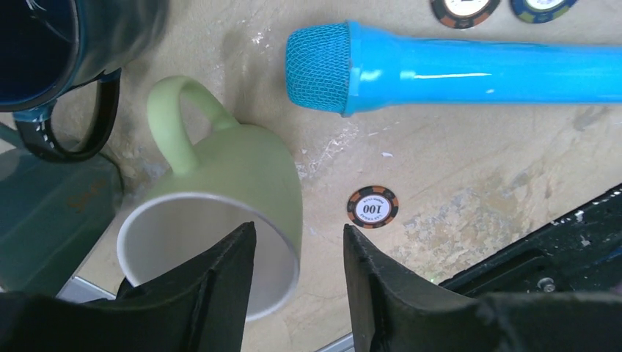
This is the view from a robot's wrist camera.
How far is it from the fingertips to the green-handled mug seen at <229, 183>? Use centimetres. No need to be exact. 4
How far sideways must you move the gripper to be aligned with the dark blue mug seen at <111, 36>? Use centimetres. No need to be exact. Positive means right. -7
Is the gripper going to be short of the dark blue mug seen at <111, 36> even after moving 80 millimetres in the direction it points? No.
